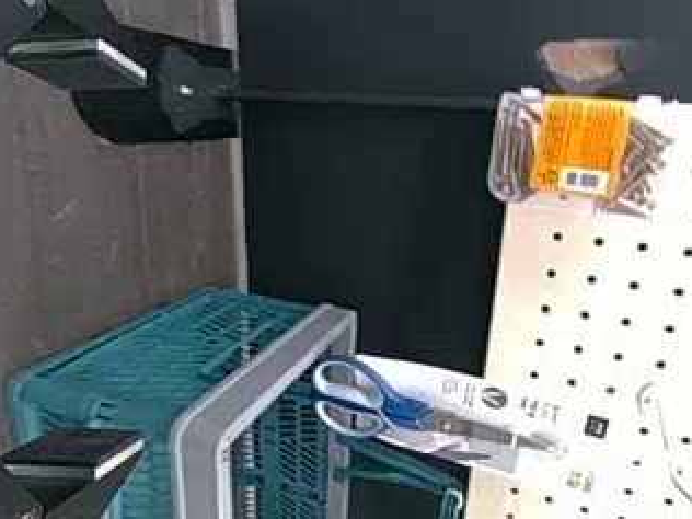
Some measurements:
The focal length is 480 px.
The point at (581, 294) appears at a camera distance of 34.9 centimeters.
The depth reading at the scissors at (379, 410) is 33.0 centimeters.
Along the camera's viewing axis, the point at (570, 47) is 33.7 centimeters out.
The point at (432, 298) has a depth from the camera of 44.0 centimeters.
